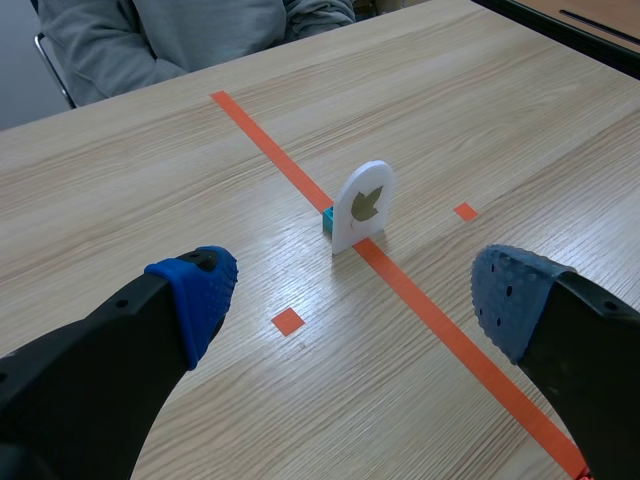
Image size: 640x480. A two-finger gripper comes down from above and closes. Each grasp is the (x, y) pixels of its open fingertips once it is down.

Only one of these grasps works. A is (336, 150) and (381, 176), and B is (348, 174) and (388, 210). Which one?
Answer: B

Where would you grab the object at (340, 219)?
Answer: [[324, 194], [407, 188]]

